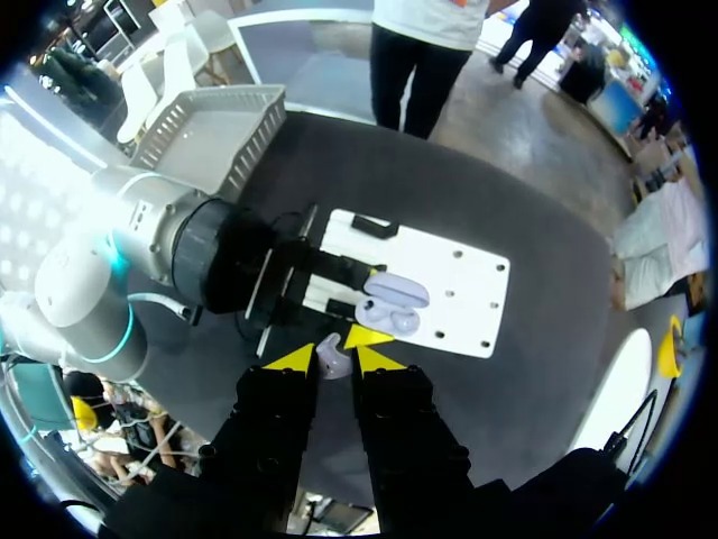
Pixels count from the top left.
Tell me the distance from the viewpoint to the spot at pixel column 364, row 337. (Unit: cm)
17.0 centimetres
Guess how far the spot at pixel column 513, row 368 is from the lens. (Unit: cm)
28.6 centimetres
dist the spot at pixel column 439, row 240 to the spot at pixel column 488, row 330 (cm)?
15.7 centimetres
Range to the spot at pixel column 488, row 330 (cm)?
29.9 centimetres
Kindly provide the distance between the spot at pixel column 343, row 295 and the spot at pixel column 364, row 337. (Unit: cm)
15.6 centimetres
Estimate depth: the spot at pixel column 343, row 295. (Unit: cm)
32.5 centimetres
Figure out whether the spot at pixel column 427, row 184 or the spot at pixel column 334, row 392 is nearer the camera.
the spot at pixel column 334, row 392
